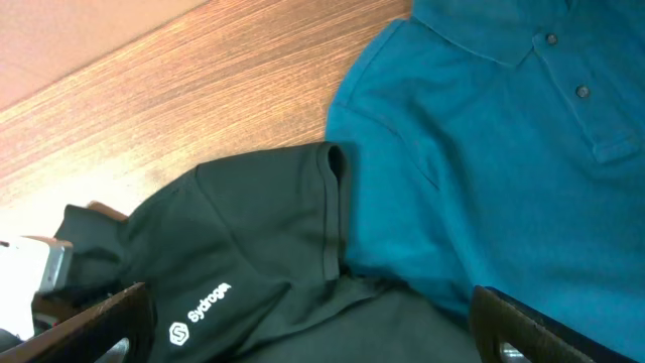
1. Robot self-check: advance 100 mm in gripper direction; still short of the blue shirt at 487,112?
a: Yes
b: No
a
2. How far apart are the fingertips and the black cloth at 229,242?
a: 451 mm
b: 730 mm
c: 1182 mm
d: 278 mm
d
3. Looking at the image, how far left or right of the fingertips is the blue shirt?
a: 165 mm to the left
b: 165 mm to the right
b
